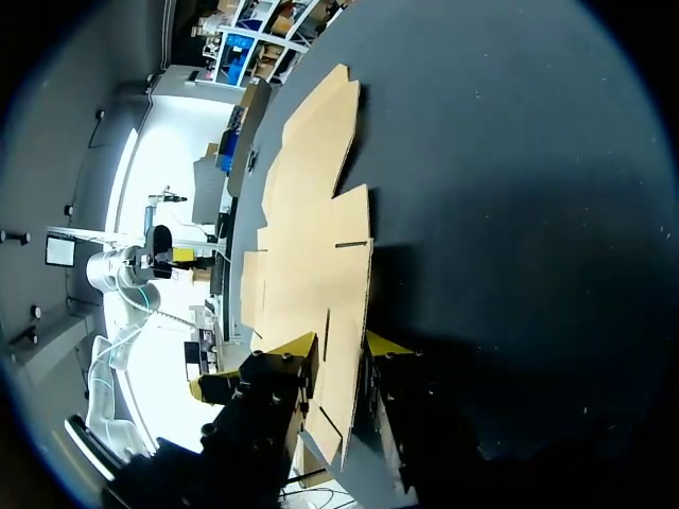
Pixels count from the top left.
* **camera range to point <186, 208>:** 263.5 cm
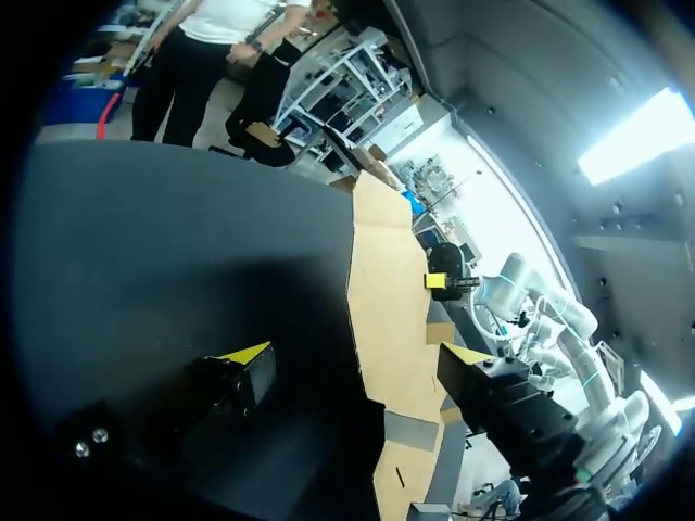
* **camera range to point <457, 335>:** 70.6 cm
